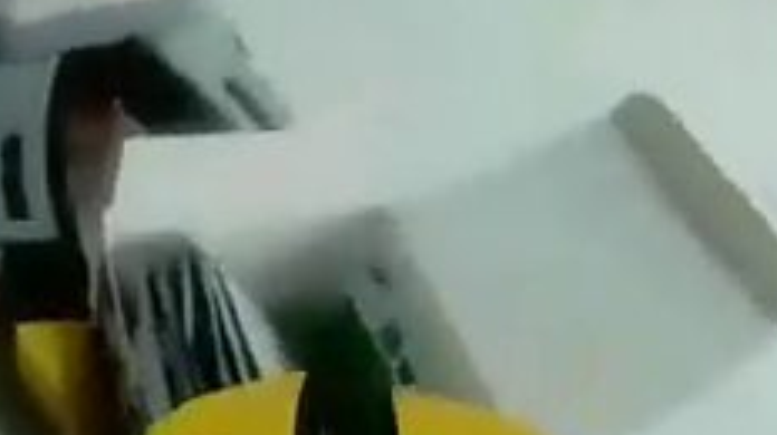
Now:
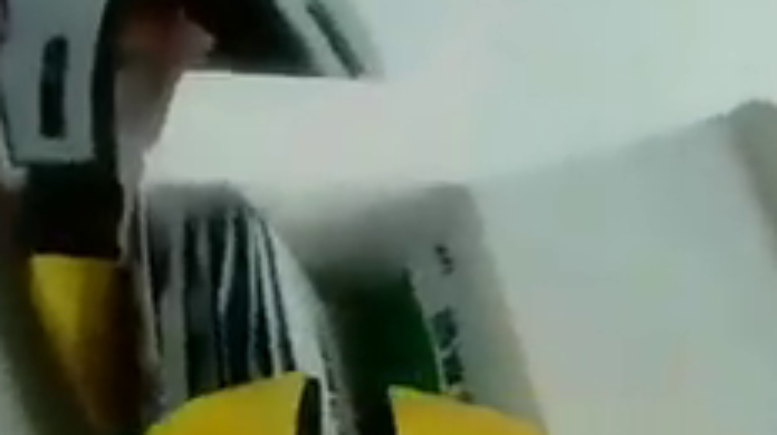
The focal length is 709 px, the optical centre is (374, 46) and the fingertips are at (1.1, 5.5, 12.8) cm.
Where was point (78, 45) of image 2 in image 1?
[30, 139]
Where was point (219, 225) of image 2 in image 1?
[176, 273]
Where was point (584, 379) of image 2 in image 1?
[527, 367]
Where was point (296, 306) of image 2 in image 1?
[255, 331]
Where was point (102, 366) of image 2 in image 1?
[87, 409]
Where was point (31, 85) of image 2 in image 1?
out of view
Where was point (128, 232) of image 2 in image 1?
[98, 290]
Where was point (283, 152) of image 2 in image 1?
[221, 199]
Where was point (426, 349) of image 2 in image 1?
[378, 359]
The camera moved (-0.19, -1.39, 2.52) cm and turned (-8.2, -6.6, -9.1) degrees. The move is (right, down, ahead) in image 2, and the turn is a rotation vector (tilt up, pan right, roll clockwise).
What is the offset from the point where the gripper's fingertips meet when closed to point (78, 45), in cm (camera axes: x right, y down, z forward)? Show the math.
In image 1: (30, 139)
Lens distortion: too large to triangulate
Depth ≈ 16.7 cm
Right of the camera ≈ -7.4 cm
Down from the camera ≈ 0.0 cm
From the fingertips = (right, down, depth) − fingertips = (-7.4, 0.0, 16.7) − (1.1, 5.5, 12.8) = (-8.5, -5.5, 3.9) cm
Between the fingers? no
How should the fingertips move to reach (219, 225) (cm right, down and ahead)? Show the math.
In image 1: (176, 273)
Lens distortion: significant, but it mostly cancels in the depth
Corrected for the turn = (176, 273) rotated by (8.2, 6.6, 9.1) degrees = (243, 136)
Parallax in y = 136 − 225 = -89 px
Pixels from centre = 136 − 46 = 90 px
Depth = (focal length × move down − pixels from centre × move ahead) ÷ parallax = (709 × (-1.39) − 90 × 2.52) ÷ (-89) = (-985.51 − 226.8) ÷ (-89) = -1212.31 ÷ (-89) = 13.6 cm
Right of the camera ≈ -3.1 cm
Down from the camera ≈ 3.6 cm
From the fingertips = (right, down, depth) − fingertips = (-3.1, 3.6, 13.6) − (1.1, 5.5, 12.8) = (-4.2, -1.9, 0.8) cm
Between the fingers? no
